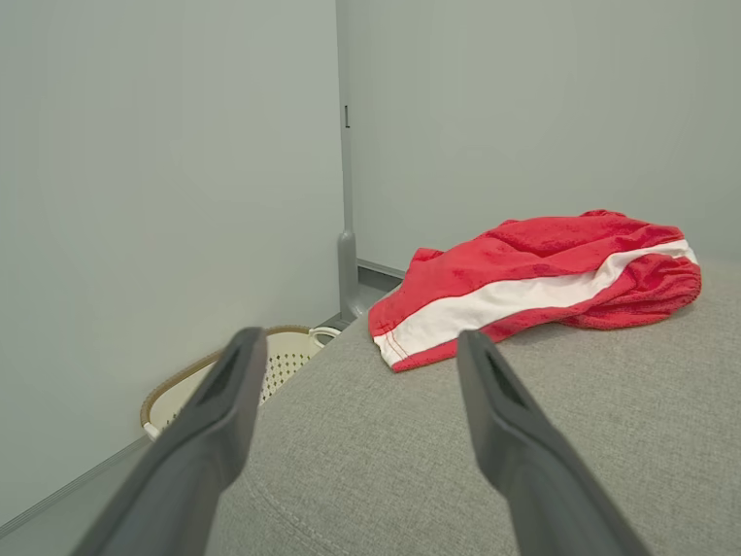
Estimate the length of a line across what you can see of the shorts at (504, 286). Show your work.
Physical span: about 27.6 cm
Edge pixels: (368, 313), (693, 250)
Span in the image = sqrt((693 - 368)^2 + (313 - 250)^2) = 331 px
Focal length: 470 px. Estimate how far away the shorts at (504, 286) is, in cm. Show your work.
Depth = focal length * physical span / span in the image = 470 * 27.6 / 331 = 39.2 cm
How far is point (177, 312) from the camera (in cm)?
66.0
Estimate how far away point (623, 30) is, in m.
0.676
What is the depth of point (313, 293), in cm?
86.9
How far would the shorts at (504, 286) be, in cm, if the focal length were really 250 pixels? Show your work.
Depth = focal length * physical span / span in the image = 250 * 27.6 / 331 = 20.8 cm
